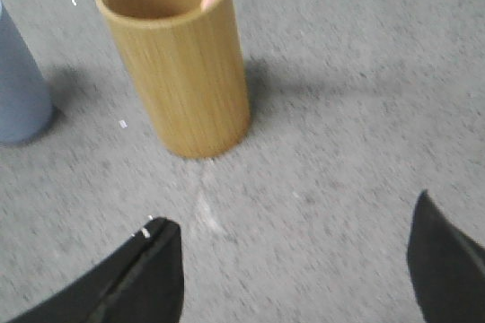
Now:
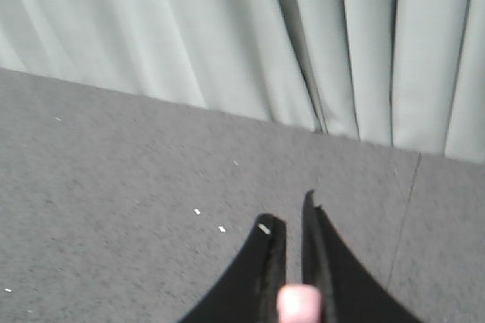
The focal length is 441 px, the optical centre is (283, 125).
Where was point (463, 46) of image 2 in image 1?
out of view
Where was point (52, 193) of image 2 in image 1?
out of view
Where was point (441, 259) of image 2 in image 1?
out of view
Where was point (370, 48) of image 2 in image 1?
out of view
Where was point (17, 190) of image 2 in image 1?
out of view
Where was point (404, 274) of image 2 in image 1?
out of view
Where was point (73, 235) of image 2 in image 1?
out of view
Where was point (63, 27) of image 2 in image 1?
out of view
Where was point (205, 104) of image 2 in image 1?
out of view
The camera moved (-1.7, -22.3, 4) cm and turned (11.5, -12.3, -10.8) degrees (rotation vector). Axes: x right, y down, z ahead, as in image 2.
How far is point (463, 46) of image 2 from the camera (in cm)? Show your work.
Match in image 1: out of view, so can't triangulate
Depth ≈ 50.8 cm
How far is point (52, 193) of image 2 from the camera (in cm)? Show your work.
Match in image 1: out of view, so can't triangulate
Depth ≈ 62.1 cm
